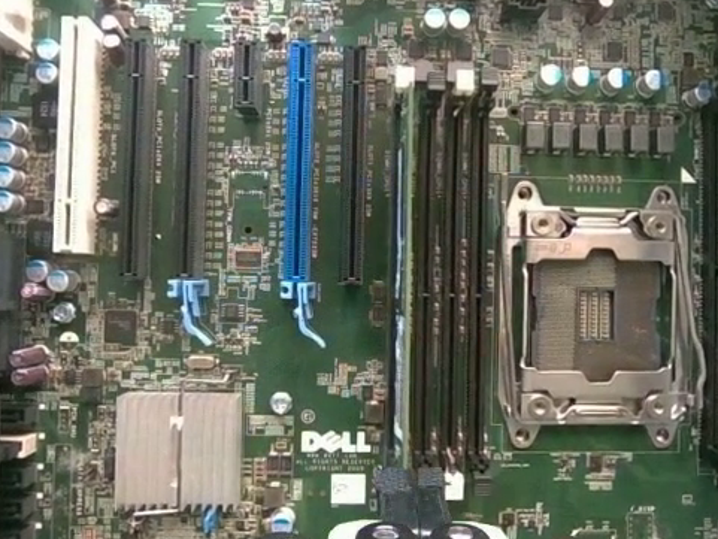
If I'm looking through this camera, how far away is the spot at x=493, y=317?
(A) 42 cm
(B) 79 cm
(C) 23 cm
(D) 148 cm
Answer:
C
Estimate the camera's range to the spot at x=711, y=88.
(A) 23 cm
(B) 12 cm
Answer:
A
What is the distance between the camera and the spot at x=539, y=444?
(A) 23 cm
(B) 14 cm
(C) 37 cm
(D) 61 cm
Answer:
A
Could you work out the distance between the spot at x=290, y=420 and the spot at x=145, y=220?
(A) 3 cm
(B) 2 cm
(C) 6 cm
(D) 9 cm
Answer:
D
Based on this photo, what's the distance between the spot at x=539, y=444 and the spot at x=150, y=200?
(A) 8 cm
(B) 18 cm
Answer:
B
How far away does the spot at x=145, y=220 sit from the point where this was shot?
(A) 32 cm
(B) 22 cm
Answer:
B
